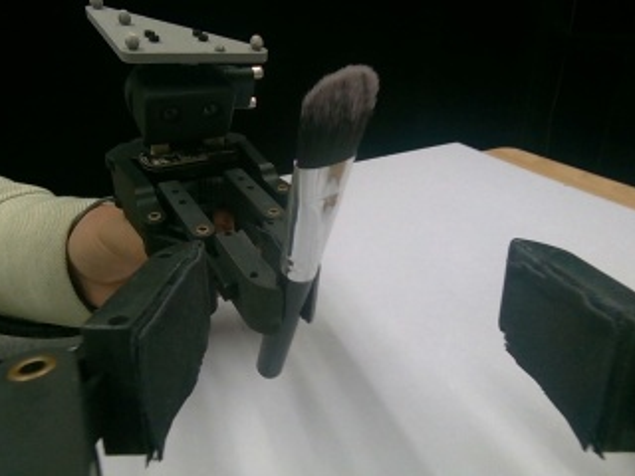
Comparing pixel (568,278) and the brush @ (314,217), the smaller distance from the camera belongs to pixel (568,278).
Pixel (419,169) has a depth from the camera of fifty-seven centimetres.
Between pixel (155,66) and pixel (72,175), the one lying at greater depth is pixel (72,175).
